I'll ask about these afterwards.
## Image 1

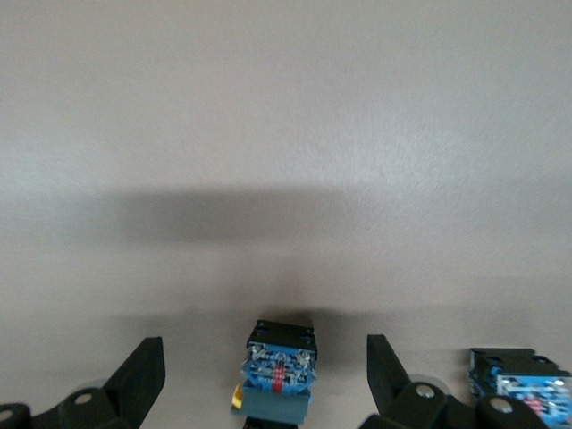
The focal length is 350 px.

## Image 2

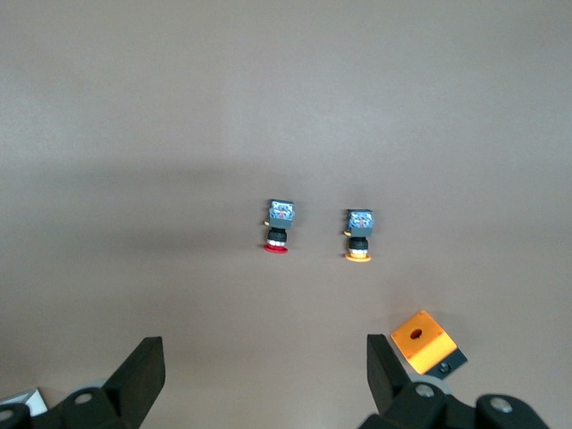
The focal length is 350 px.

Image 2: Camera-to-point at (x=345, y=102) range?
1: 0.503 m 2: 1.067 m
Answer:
1: 0.503 m
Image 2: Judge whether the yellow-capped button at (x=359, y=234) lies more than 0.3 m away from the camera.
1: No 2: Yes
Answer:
2: Yes
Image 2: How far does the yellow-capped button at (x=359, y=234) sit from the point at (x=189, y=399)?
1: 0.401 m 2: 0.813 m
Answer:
1: 0.401 m
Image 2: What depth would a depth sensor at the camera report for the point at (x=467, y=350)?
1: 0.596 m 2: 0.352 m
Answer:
1: 0.596 m
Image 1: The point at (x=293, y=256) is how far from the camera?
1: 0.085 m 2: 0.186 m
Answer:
2: 0.186 m
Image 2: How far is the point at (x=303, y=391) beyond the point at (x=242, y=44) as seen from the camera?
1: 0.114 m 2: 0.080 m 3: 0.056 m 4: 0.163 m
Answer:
1: 0.114 m
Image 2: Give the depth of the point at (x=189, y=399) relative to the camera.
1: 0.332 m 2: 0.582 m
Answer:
2: 0.582 m
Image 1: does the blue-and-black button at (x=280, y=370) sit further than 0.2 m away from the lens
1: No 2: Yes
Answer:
1: No
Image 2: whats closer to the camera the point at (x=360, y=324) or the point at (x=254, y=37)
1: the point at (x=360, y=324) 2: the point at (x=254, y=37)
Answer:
2: the point at (x=254, y=37)
